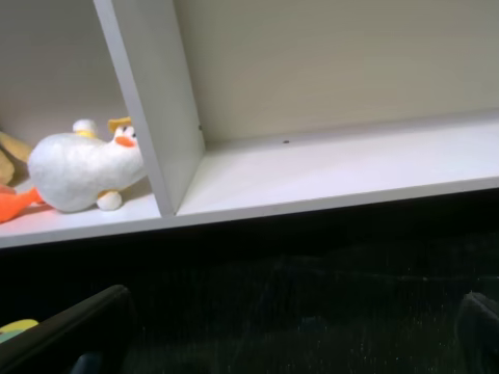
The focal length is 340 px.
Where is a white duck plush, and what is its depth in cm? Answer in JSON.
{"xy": [83, 167], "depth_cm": 31.4}
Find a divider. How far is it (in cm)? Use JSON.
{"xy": [138, 21], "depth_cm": 28.3}
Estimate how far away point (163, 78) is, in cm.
32.8
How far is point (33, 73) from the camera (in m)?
0.409
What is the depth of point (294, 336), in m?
0.291
